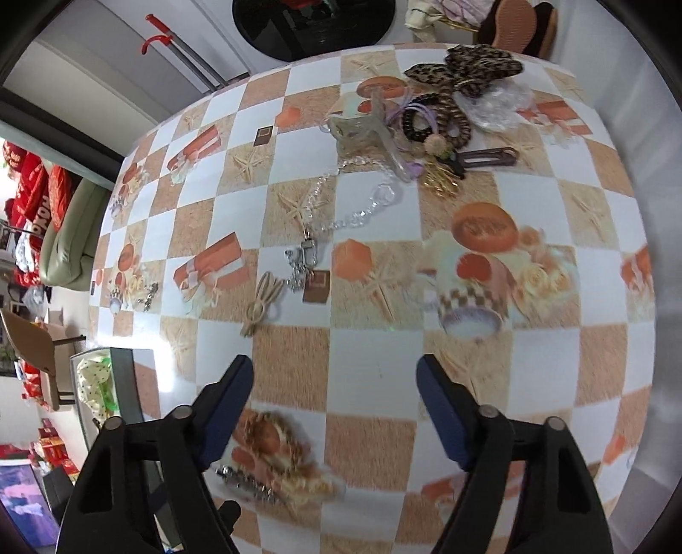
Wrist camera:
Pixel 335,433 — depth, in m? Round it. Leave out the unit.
0.18
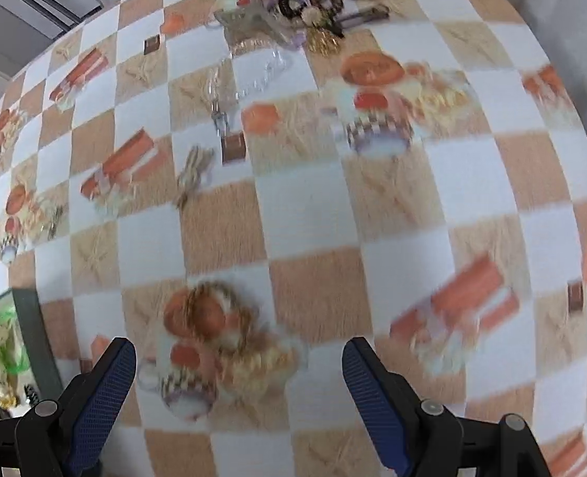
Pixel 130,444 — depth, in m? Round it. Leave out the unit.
0.22
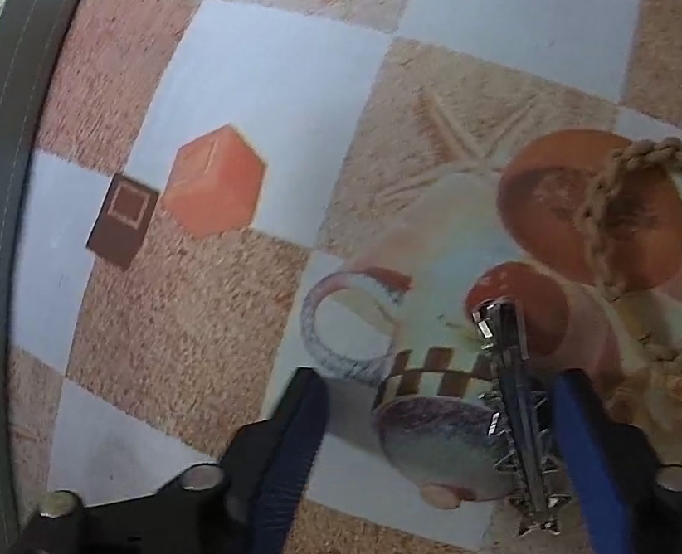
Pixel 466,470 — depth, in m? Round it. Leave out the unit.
0.12
